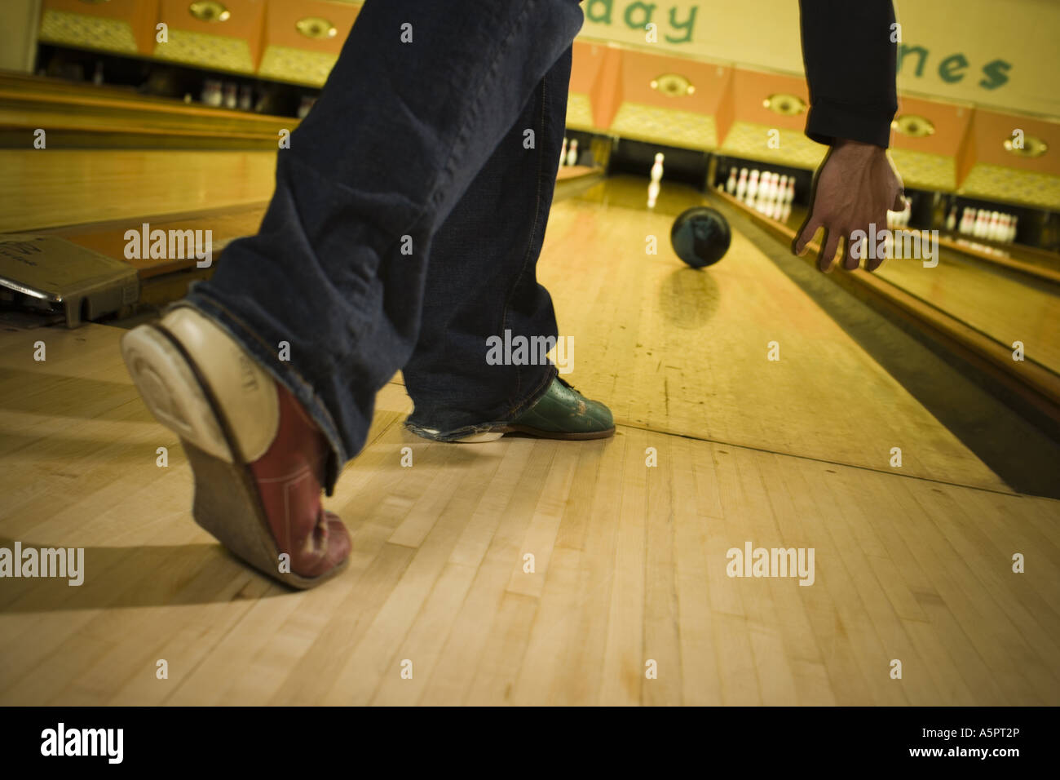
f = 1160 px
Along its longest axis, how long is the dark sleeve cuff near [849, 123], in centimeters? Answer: 10.2
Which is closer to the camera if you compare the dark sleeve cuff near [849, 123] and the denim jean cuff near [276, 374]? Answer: denim jean cuff
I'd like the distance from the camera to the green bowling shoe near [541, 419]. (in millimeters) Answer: 1694
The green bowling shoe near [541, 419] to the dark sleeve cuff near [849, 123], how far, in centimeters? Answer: 59.6
